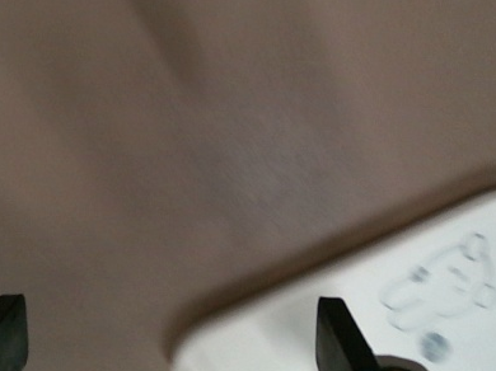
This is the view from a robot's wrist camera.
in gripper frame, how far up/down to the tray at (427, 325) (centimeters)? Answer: Move the gripper 6.0 centimeters down.
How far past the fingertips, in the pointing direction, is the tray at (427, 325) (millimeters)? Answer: Something like 124 millimeters.
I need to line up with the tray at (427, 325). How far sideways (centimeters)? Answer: For the tray at (427, 325): 14.5 centimeters right.
